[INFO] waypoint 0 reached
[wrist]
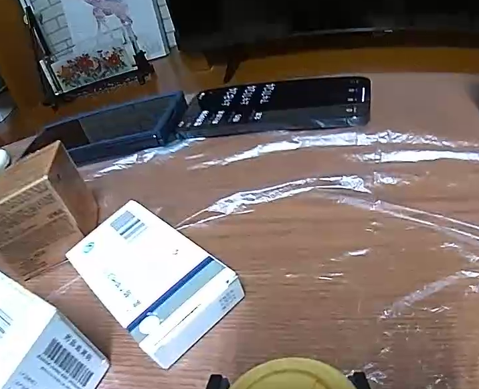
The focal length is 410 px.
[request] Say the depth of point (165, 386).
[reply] 0.155 m
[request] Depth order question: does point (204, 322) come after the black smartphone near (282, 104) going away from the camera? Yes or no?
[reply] No
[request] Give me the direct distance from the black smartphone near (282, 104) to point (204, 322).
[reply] 0.180 m
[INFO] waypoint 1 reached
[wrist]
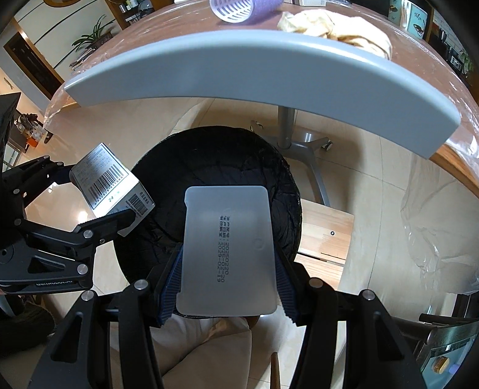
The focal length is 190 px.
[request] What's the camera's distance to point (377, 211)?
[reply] 0.781 m
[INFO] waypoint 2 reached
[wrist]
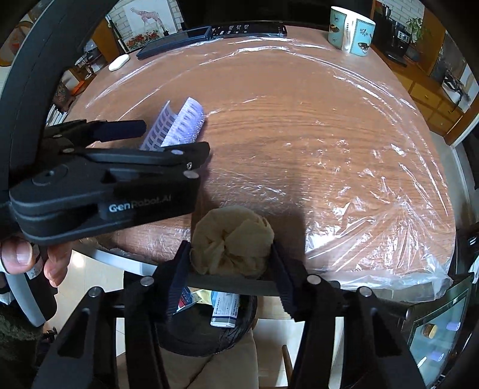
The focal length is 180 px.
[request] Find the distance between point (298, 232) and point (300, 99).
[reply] 0.139 m
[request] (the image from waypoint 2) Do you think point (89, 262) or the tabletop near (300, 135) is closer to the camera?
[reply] The tabletop near (300, 135)
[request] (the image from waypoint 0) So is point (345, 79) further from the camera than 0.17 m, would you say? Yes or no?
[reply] Yes
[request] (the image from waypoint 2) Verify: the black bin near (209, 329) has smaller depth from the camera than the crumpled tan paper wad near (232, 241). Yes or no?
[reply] No
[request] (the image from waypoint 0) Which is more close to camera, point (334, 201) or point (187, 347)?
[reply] Point (187, 347)
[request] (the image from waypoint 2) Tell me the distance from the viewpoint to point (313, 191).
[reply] 0.133 m
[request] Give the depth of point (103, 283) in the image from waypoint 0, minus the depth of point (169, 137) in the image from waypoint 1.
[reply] -0.051 m
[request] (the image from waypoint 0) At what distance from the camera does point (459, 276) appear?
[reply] 0.157 m
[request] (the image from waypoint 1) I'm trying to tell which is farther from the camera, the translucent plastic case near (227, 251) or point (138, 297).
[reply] The translucent plastic case near (227, 251)
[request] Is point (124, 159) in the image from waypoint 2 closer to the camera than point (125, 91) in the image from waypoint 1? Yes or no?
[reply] Yes
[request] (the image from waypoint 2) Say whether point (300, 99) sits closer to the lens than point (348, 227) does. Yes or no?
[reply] No
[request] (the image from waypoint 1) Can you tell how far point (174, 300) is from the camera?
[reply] 0.078 m
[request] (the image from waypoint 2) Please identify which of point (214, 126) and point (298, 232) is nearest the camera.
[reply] Point (298, 232)
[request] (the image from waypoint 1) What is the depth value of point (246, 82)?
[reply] 0.078 m
